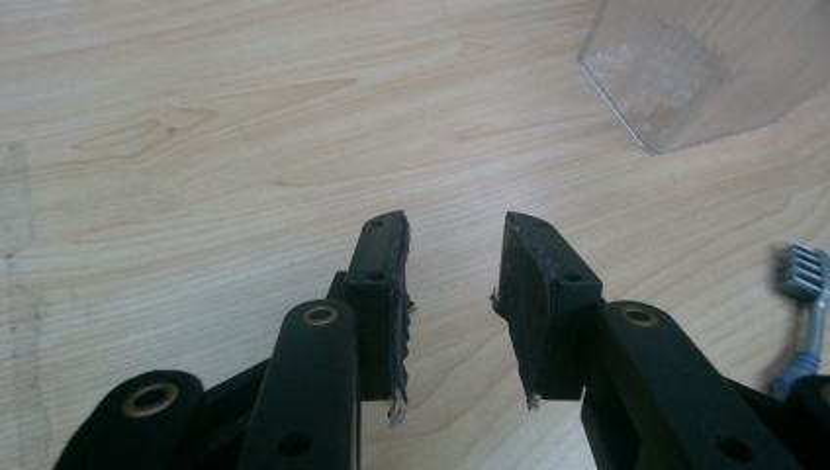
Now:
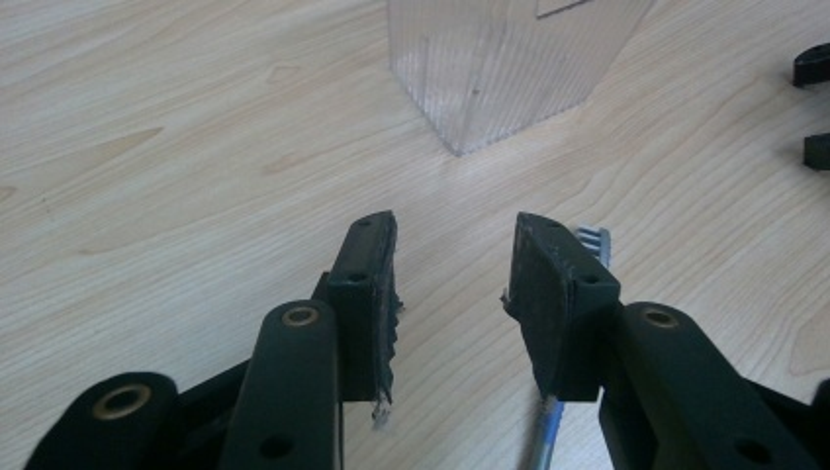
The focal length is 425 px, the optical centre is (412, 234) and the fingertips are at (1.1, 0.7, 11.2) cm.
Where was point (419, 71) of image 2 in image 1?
[617, 70]
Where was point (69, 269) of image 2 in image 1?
[265, 197]
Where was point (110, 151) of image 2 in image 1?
[306, 93]
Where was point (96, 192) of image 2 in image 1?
[293, 129]
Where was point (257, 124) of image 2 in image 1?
[449, 91]
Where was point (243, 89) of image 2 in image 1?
[435, 56]
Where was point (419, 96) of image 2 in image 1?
[613, 93]
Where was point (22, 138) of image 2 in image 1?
[224, 67]
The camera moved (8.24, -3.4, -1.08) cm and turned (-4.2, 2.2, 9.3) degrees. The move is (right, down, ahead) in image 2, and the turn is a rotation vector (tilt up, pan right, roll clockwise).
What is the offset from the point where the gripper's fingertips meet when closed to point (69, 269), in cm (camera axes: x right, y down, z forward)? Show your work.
In image 1: (265, 197)
Lens distortion: small
Without the rotation = (265, 197) rotated by (4.2, -2.2, -9.3) degrees = (239, 191)
Disparity in x = 239 - 69 = 170 px
Pixels from centre = 239 - 412 = -173 px
Depth = (focal length * move right - pixels from centre * move ahead) / disparity = (425 * 8.24 - (-173) * (-1.08)) / 170 = (3502 - 186.84) / 170 = 3315.16 / 170 = 19.5 cm
Right of the camera ≈ -15.9 cm
Down from the camera ≈ 1.6 cm
Offset = (right, down, depth) - fingertips = (-15.9, 1.6, 19.5) - (1.1, 0.7, 11.2) = (-17.0, 0.9, 8.3) cm
Between the fingers? no
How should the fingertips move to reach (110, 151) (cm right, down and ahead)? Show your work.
In image 1: (306, 93)
Lens distortion: small
Without the rotation = (306, 93) rotated by (4.2, -2.2, -9.3) degrees = (261, 77)
Disparity in x = 261 - 110 = 151 px
Pixels from centre = 261 - 412 = -151 px
Depth = (focal length * move right - pixels from centre * move ahead) / disparity = (425 * 8.24 - (-151) * (-1.08)) / 151 = (3502 - 163.08) / 151 = 3338.92 / 151 = 22.1 cm
Right of the camera ≈ -15.9 cm
Down from the camera ≈ -4.3 cm
Offset = (right, down, depth) - fingertips = (-15.9, -4.3, 22.1) - (1.1, 0.7, 11.2) = (-17.0, -5.0, 10.9) cm
Between the fingers? no
